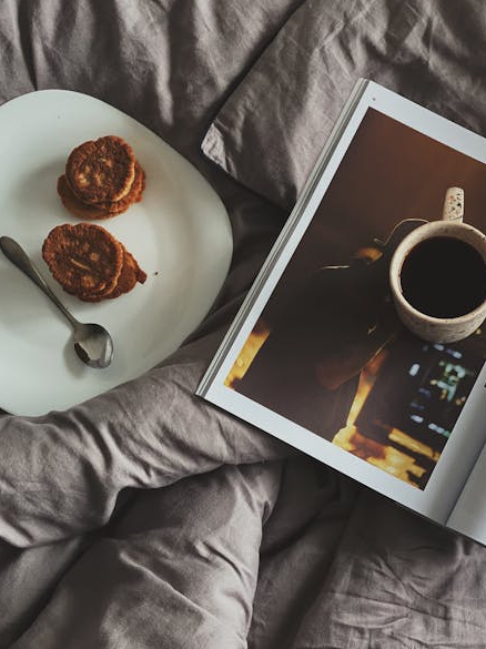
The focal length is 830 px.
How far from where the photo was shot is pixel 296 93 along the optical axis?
763mm

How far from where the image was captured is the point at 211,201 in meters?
0.79

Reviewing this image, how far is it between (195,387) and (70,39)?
375mm

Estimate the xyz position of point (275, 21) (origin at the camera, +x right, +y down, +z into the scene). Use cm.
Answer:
(3, -29, 80)

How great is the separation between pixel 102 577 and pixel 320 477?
8.1 inches

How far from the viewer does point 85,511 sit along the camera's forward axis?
27.3 inches

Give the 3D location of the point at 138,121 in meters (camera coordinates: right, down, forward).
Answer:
(-0.10, -0.20, 0.83)

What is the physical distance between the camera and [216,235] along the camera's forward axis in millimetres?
783

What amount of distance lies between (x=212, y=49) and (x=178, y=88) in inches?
1.9

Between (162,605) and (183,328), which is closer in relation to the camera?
(162,605)

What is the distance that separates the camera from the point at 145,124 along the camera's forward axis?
825 mm

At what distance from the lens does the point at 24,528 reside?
69 centimetres

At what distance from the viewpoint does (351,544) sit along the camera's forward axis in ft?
2.32

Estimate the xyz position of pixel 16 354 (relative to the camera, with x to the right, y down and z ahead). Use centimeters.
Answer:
(-21, 3, 76)

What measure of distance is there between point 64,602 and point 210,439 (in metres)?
0.18

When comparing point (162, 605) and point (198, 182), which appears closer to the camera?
point (162, 605)

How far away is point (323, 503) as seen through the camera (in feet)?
2.43

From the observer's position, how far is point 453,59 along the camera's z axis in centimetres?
77

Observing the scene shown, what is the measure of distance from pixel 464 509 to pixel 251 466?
7.0 inches

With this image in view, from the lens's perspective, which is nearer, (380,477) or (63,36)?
(380,477)

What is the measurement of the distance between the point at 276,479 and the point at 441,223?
0.85 feet
